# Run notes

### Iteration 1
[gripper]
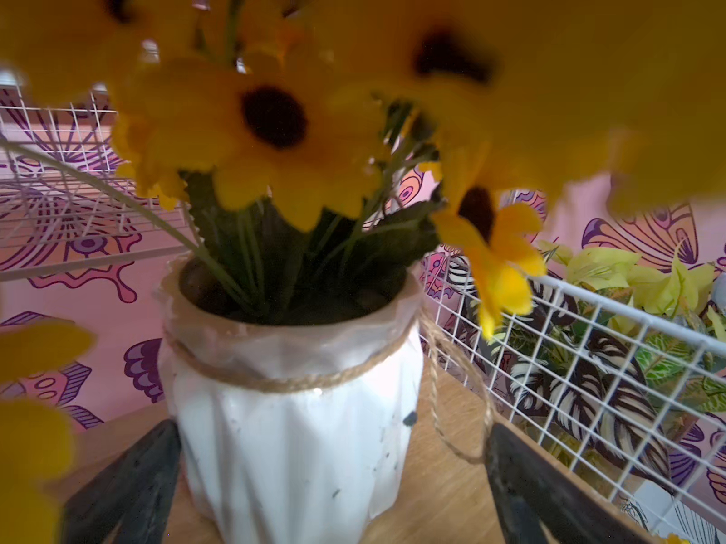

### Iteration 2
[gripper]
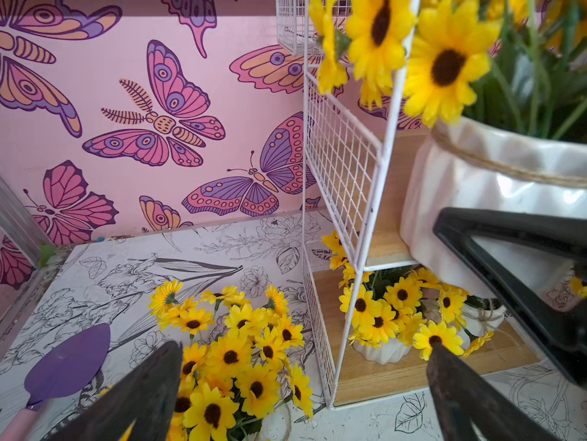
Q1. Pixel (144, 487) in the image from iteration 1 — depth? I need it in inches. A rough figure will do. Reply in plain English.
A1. Along the camera's viewing axis, pixel (144, 487) in the image from iteration 1 is 3 inches out.

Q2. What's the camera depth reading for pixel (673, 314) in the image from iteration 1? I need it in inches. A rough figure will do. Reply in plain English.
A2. Pixel (673, 314) in the image from iteration 1 has a depth from the camera of 13 inches.

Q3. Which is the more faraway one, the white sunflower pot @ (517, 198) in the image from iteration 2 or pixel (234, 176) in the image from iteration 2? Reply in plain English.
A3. Comparing pixel (234, 176) in the image from iteration 2 and the white sunflower pot @ (517, 198) in the image from iteration 2, the more distant object is pixel (234, 176) in the image from iteration 2.

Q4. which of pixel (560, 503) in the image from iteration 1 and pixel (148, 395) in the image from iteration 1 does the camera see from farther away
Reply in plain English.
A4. Comparing pixel (148, 395) in the image from iteration 1 and pixel (560, 503) in the image from iteration 1, the more distant object is pixel (148, 395) in the image from iteration 1.

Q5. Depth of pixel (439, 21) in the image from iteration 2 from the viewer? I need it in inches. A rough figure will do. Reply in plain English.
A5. Relative to the camera, pixel (439, 21) in the image from iteration 2 sits at a depth of 4 inches.

